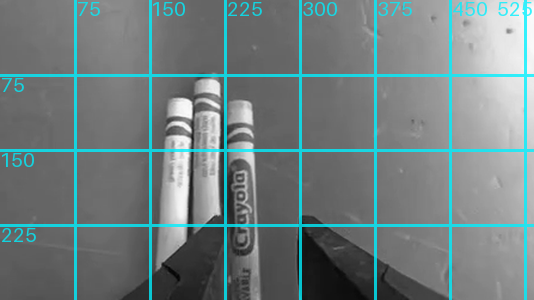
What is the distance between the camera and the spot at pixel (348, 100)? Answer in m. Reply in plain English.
I'd say 0.142 m.

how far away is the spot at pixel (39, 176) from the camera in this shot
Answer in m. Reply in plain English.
Approximately 0.113 m.

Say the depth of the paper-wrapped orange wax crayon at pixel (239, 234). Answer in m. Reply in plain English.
Approximately 0.112 m.

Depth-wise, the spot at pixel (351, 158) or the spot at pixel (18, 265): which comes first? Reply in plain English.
The spot at pixel (18, 265), by the look of it.

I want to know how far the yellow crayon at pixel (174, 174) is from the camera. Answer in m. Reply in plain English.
I'd estimate 0.115 m.

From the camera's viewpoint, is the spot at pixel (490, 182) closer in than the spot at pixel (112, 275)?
no

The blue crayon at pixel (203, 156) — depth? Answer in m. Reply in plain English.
Roughly 0.118 m.

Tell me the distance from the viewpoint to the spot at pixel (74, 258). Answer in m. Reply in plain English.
0.107 m, roughly.

